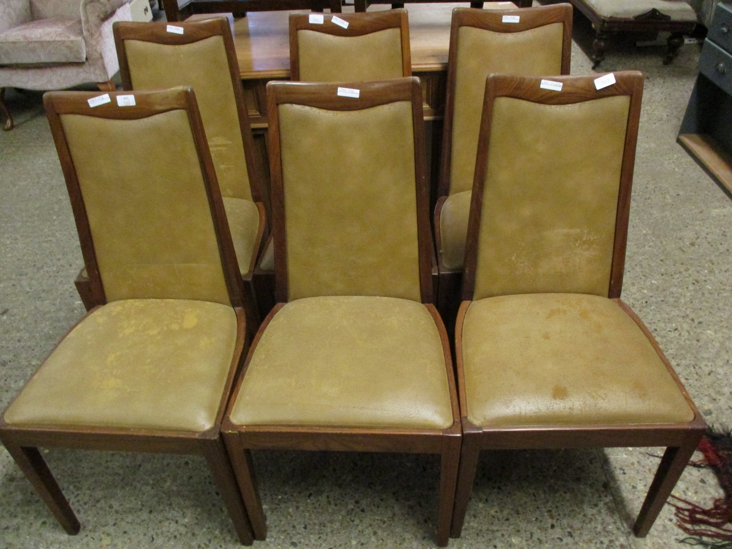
Q: What's the depth of the chair backrest at x=553, y=185 in this frame?
A: 1.6 meters
Q: Give me the depth of the wooden chair frame at x=572, y=434.
A: 1.5 meters
Q: How far from the camera would you say the chair seat cushion at x=563, y=363 is?
A: 1.5 meters
Q: Does the chair leg at x=247, y=483 lie beyond 0.81 meters of the camera?
A: Yes
Q: Length of the straight line joining the chair leg at x=247, y=483 and the chair seat cushion at x=563, y=363?
A: 0.7 meters
